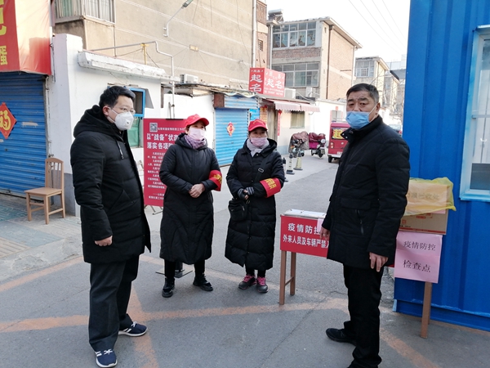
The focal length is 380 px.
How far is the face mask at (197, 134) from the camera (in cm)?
324.5
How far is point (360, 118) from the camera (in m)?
2.177
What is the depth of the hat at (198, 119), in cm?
326.8
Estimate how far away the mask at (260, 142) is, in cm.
328.5
